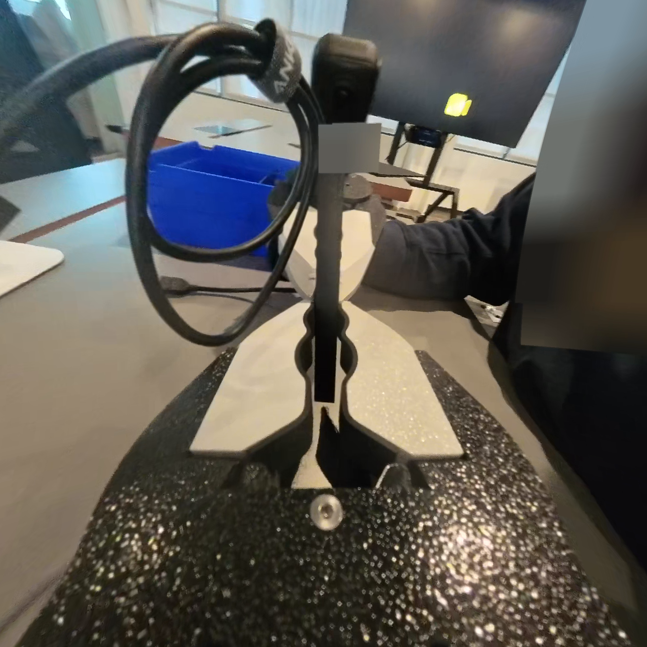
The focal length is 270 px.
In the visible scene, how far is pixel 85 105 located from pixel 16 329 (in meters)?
4.37

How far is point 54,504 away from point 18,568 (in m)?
0.03

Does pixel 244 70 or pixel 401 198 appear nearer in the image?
pixel 244 70

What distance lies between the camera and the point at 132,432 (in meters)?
0.18

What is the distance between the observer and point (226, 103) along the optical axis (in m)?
3.34

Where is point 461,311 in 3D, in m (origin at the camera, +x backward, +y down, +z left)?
(-0.382, -0.017, -0.195)

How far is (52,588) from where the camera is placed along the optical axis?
4.78 inches

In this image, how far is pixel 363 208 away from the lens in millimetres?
214

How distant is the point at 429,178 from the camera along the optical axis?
8.499 ft

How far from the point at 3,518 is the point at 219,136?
3.325 ft

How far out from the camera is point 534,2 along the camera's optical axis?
185.1cm

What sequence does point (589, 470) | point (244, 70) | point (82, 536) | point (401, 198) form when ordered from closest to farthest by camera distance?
point (244, 70) → point (82, 536) → point (589, 470) → point (401, 198)

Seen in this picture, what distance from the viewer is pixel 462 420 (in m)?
0.07

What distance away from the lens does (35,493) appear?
0.15 meters

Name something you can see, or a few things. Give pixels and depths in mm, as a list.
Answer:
- grey table [87,350]: 222 mm
- blue bin [210,203]: 347 mm
- slim black USB hub [327,367]: 127 mm
- dark screen [455,53]: 2031 mm

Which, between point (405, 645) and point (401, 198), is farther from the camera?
point (401, 198)

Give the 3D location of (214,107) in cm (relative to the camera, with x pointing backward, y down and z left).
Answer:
(-336.2, -267.4, 135.5)
